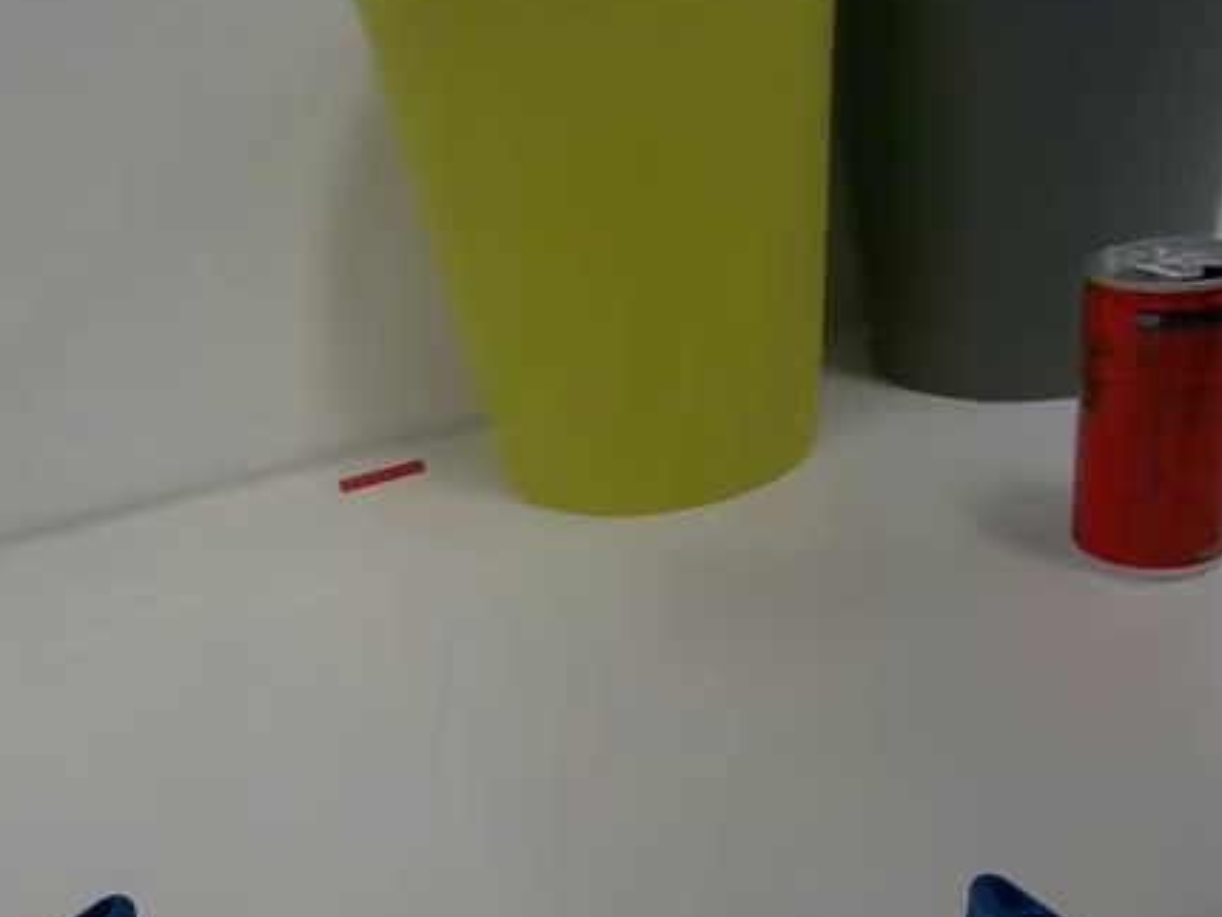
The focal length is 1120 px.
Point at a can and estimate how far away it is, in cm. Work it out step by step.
Position in the image: (1163, 408)
Edges: (1156, 571), (1169, 238)
Span in pixels = sqrt((1169 - 1156)**2 + (571 - 238)**2) = 333 px
Real span ~ 11.1 cm
Depth = focal length * real span / span in pixels = 1120 * 11.1 / 333 = 37.3 cm
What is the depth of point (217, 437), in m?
0.60
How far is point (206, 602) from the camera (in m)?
0.49
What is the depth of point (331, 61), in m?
0.53
